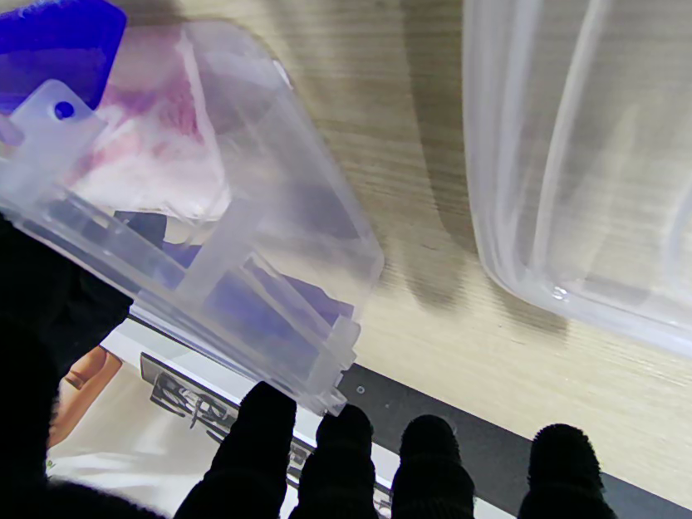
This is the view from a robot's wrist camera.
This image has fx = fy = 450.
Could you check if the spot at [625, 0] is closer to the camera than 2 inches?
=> No.
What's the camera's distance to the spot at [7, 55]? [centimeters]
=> ~10.7 centimeters.
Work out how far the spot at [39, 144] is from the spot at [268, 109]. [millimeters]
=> ~53 millimeters.
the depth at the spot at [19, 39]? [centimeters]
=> ~9.8 centimeters.
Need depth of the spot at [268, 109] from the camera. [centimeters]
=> ~10.9 centimeters.
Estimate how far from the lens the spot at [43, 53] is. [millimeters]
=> ~98 millimeters.
